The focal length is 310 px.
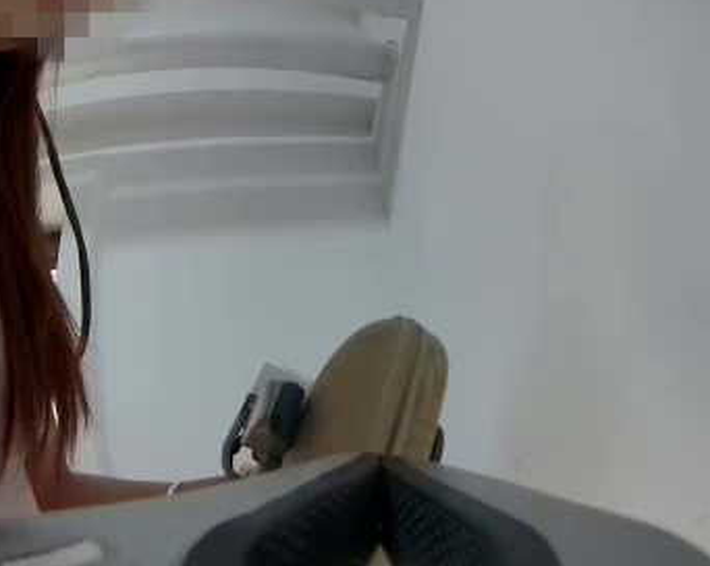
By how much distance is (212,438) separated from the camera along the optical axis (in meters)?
0.832

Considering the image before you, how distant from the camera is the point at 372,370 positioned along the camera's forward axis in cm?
14.7

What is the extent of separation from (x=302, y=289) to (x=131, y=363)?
0.577 m

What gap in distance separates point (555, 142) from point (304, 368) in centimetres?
84.4

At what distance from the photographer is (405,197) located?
0.945m

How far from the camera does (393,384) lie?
0.446 feet

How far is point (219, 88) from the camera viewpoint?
95.9cm

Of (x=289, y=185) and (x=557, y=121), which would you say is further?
(x=289, y=185)

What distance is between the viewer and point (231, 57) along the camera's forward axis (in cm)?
81.5

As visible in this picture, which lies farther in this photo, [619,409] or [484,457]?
[484,457]

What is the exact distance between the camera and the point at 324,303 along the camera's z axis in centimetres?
98.7

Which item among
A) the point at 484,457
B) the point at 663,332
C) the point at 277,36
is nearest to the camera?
the point at 663,332

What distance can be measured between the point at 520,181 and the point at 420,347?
488mm

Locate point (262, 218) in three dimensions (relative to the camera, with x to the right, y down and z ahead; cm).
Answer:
(-30.9, -21.5, 102.8)

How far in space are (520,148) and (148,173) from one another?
1.143 m

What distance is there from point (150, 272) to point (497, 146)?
3.318 ft

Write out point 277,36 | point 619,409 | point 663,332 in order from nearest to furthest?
point 663,332 → point 619,409 → point 277,36

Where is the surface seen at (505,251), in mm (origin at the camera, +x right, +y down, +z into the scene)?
(281, -61, 547)

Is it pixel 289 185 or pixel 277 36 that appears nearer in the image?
pixel 277 36

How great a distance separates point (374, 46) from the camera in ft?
2.952

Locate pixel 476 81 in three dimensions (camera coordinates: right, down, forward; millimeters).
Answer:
(251, -435, 580)

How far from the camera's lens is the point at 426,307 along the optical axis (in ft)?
2.797

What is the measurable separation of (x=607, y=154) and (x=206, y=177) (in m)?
1.118
